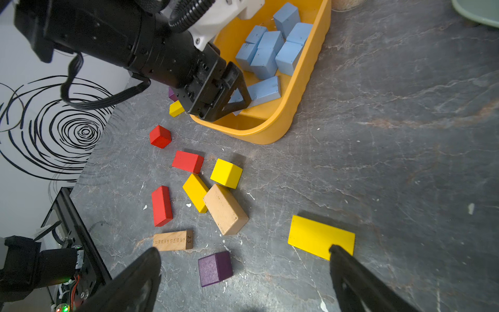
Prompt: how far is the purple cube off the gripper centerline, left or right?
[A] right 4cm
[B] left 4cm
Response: B

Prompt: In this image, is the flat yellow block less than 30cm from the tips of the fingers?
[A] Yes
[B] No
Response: A

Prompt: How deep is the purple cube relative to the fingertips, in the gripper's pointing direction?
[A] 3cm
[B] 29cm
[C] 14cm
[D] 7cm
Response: D

